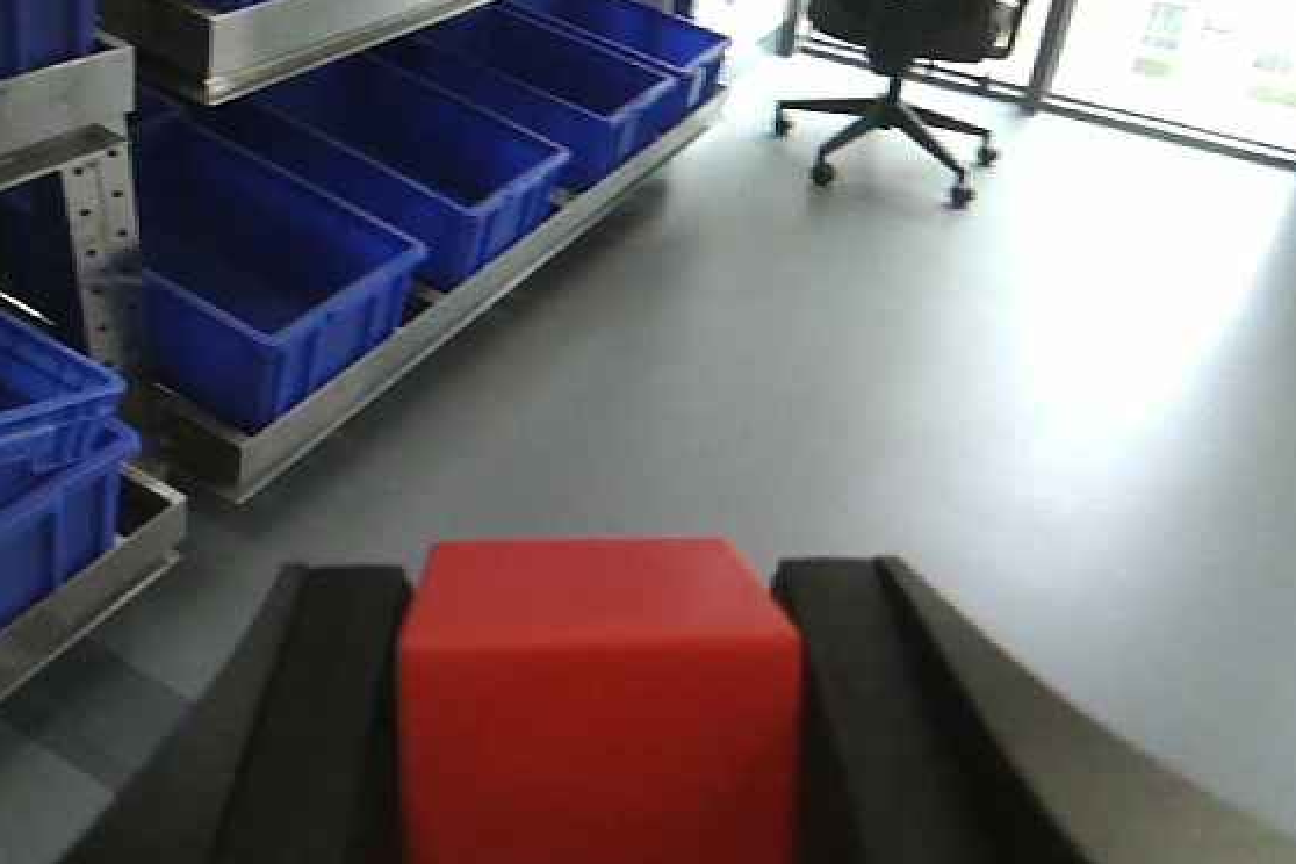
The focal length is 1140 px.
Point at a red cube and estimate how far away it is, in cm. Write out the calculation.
Pixel: (600, 688)
Endpoints: (400, 729), (797, 729)
Span in the image = 797 - 400 = 397 px
Physical span ≈ 3.3 cm
Depth = focal length * physical span / span in the image = 1140 * 3.3 / 397 = 9.5 cm
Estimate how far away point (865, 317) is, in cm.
239.5
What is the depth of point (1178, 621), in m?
1.674
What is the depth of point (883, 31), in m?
2.821
